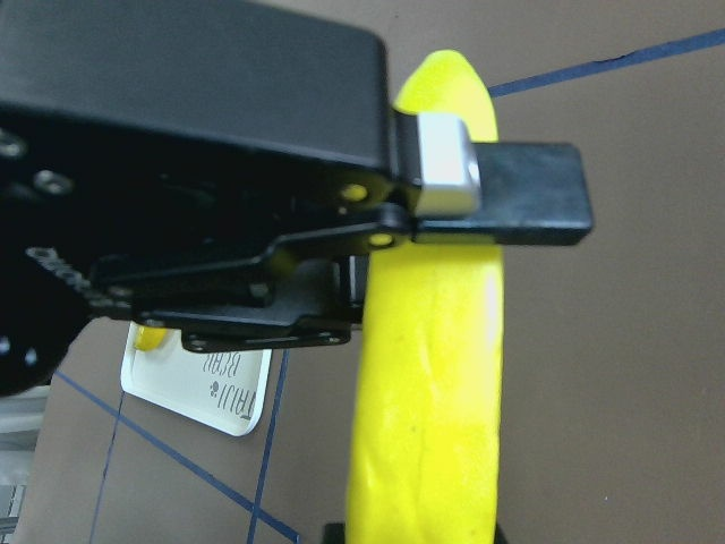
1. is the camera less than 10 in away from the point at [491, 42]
Nope.
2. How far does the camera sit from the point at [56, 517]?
36 in.
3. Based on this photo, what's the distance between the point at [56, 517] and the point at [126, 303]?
40 in.
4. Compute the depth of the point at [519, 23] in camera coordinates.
16 in.
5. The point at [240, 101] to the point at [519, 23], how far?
16 in.
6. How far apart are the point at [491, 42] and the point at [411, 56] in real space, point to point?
4 in.
